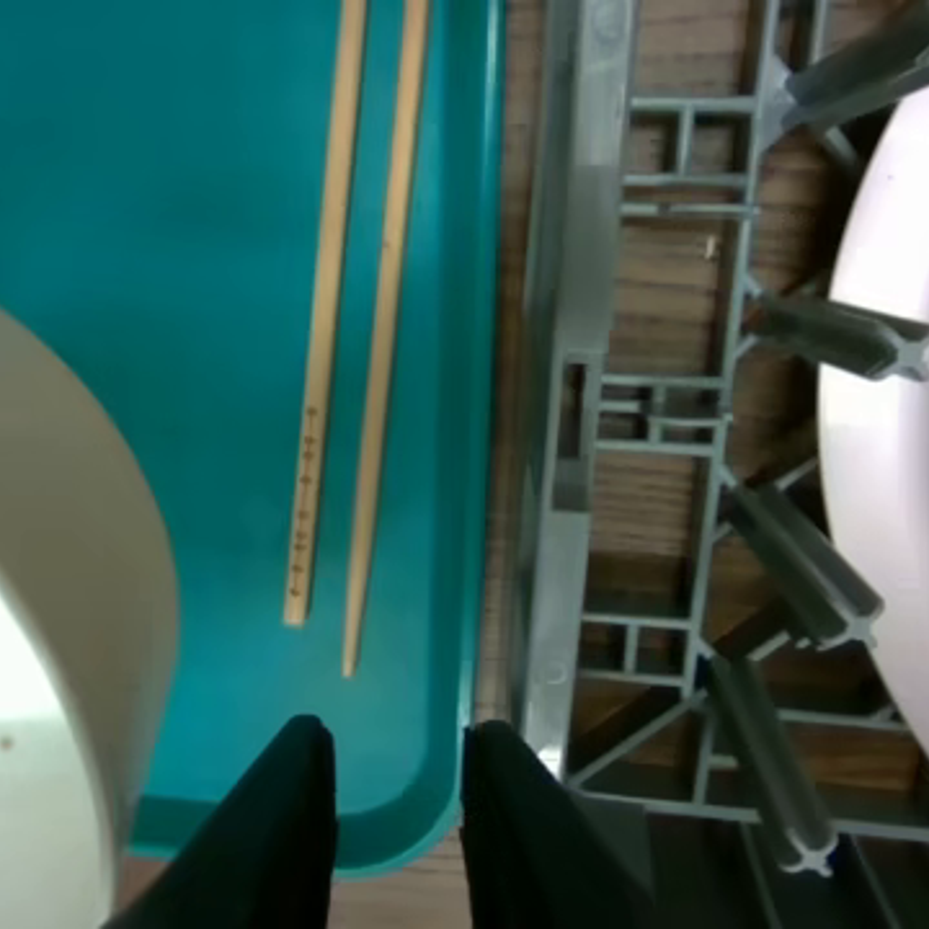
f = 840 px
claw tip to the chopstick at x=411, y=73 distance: 19.3 cm.
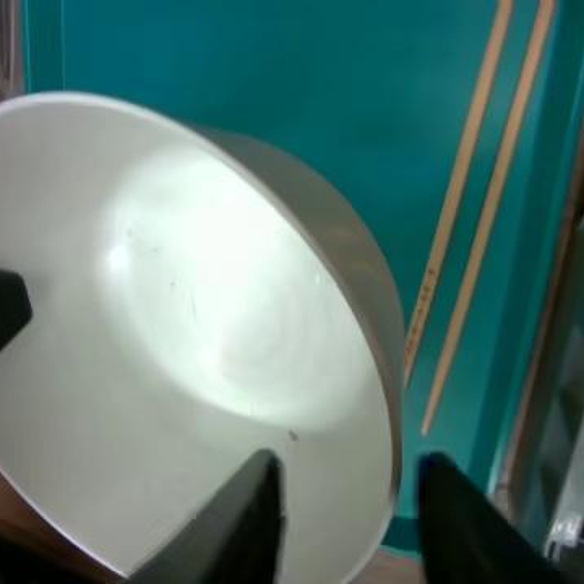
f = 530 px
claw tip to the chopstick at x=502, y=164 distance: 18.9 cm.
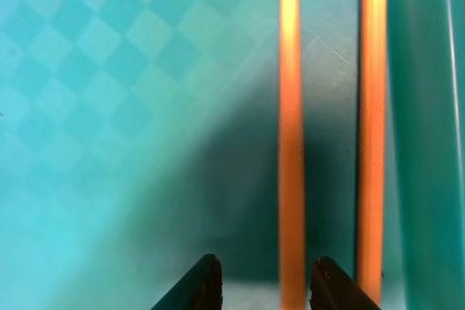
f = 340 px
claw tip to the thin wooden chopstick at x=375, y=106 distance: 5.7 cm.
